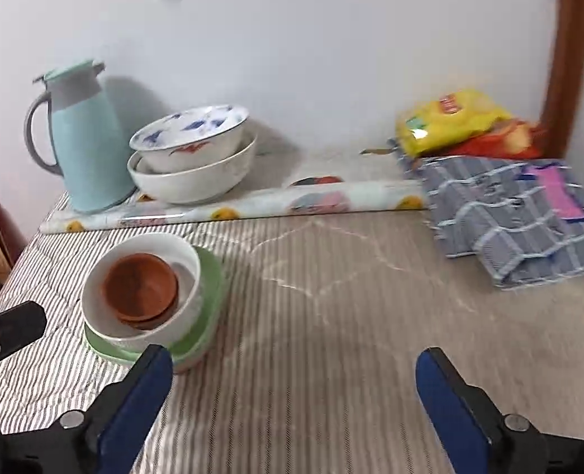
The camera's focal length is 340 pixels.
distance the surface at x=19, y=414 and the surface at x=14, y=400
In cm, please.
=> 2.3cm
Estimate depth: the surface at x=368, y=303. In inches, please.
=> 13.5in
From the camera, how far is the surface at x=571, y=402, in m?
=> 0.223m
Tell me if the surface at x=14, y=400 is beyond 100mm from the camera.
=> yes
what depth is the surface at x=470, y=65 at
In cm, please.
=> 50.2cm
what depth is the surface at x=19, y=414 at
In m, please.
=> 0.246m
